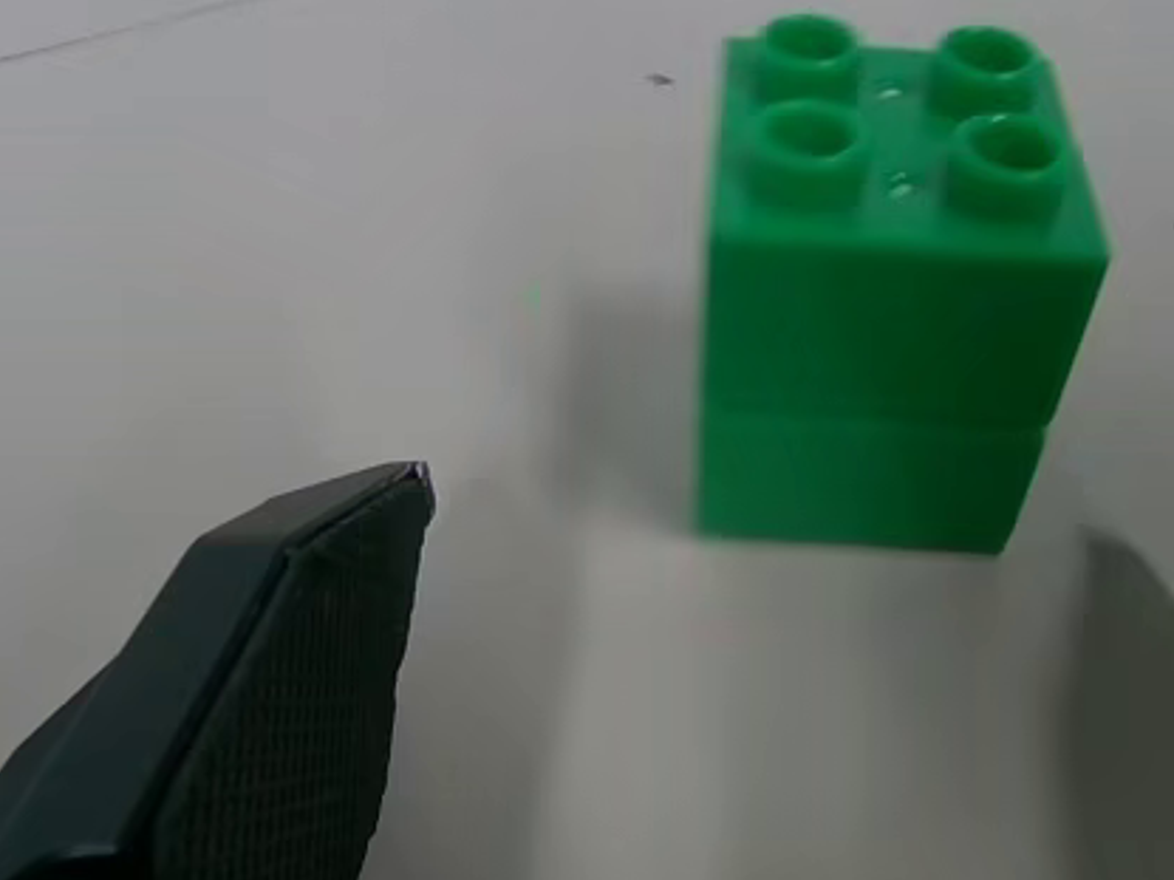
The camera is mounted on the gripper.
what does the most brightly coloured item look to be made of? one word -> Plastic
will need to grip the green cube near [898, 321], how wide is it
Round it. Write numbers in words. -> Three centimetres
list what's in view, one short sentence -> Two stacked green toy bricks with studs on top, and a dark gripper finger with a textured pad at lower left.
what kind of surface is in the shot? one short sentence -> A plain, smooth light grey or white surface with a few small marks.
